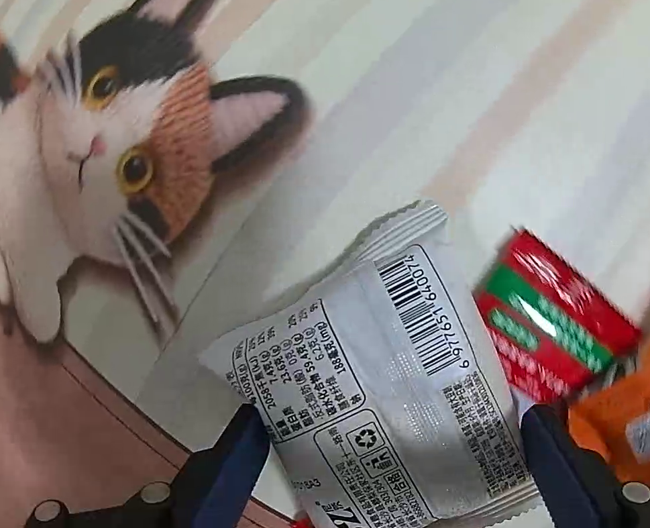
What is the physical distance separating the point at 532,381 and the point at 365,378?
6.6 centimetres

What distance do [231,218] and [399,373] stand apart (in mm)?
74

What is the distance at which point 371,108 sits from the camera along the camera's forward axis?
12.5cm

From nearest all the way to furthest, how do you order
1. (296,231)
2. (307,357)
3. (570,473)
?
(570,473) < (307,357) < (296,231)

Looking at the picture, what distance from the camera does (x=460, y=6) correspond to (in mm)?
117

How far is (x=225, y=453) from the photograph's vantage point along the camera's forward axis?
8.9 centimetres

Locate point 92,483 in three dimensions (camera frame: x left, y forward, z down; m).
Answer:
(0.114, 0.151, 0.097)

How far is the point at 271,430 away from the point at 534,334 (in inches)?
3.61

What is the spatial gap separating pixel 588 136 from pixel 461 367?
0.091 metres

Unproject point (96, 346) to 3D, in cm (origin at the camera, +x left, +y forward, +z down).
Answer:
(9.3, 14.6, 3.1)

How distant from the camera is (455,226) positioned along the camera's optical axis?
4.94 inches

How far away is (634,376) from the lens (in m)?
0.117

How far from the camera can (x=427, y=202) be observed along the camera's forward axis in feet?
0.407

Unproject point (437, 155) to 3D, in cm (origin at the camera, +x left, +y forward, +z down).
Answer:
(-3.4, 12.3, -3.4)

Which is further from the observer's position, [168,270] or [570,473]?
[168,270]

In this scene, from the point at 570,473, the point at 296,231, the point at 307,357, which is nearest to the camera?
the point at 570,473

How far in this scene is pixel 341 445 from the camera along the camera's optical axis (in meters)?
0.107

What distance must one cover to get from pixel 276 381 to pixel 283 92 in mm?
91

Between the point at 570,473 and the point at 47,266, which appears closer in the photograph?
the point at 570,473

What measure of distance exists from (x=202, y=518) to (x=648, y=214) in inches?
6.47

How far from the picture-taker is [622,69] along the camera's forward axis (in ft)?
0.363

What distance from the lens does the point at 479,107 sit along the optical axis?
12.0 cm
